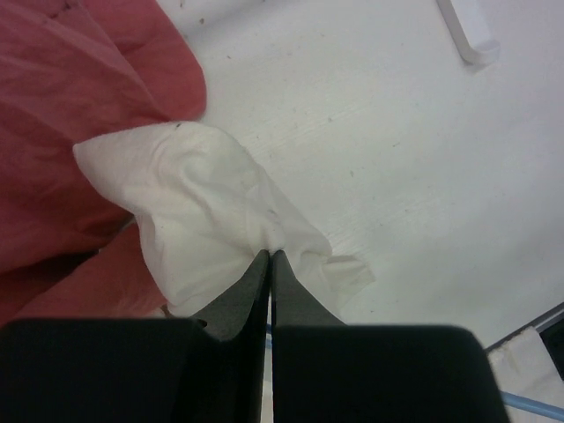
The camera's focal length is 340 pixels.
Input: How far does the spot at pixel (103, 16) lie from the point of view of this shot?
Output: 12.6 in
Input: Distance of the spot at pixel (416, 166) from the lens?
Output: 15.8 in
Input: Which one is more in the foreground, the spot at pixel (38, 152) or the spot at pixel (199, 231)?
Output: the spot at pixel (199, 231)
Input: 30 in — is the spot at pixel (323, 182) closer than that to the camera? Yes or no?
Output: yes
Input: How far is it from the spot at pixel (103, 16) over to the spot at pixel (543, 74)?
Output: 19.4 in
Input: Say how far the spot at pixel (38, 152) is from the spot at pixel (323, 182).
Output: 10.4 in
Input: Estimate the camera's range to the spot at pixel (191, 15).
Output: 14.4 in
Input: Report the depth value at the spot at pixel (543, 74).
Output: 16.2 in
